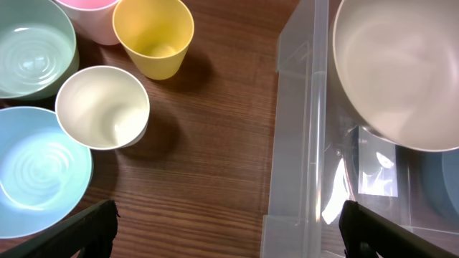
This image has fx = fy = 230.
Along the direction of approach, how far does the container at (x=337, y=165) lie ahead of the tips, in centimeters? Roughly 21.5 centimeters.
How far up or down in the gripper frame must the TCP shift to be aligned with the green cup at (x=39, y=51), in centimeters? In gripper coordinates, the vertical correction needed to align with the green cup at (x=39, y=51) is 3.5 centimeters up.
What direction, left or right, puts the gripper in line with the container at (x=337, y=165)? Hmm, right.
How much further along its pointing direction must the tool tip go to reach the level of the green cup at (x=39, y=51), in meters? Approx. 0.215 meters.
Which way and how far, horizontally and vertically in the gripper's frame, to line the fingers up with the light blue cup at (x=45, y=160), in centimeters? Go 20.4 centimeters to the left and 7.1 centimeters down.
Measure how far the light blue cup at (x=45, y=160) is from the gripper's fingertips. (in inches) Distance is 10.2 inches.
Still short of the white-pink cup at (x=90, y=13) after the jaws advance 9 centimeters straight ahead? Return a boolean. true
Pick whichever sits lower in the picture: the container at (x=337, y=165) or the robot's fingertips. In the picture, the robot's fingertips appear lower than the container at (x=337, y=165).
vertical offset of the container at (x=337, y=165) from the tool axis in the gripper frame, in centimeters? The TCP, moving up or down in the tool frame to center on the container at (x=337, y=165), needs to go 12.6 centimeters down.
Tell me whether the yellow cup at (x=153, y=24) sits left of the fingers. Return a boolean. true
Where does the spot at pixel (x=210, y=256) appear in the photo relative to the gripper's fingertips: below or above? The spot at pixel (x=210, y=256) appears below the gripper's fingertips in the photo.
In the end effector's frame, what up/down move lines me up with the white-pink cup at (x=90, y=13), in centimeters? In the gripper's own frame, the vertical correction needed to align with the white-pink cup at (x=90, y=13) is 7.5 centimeters up.
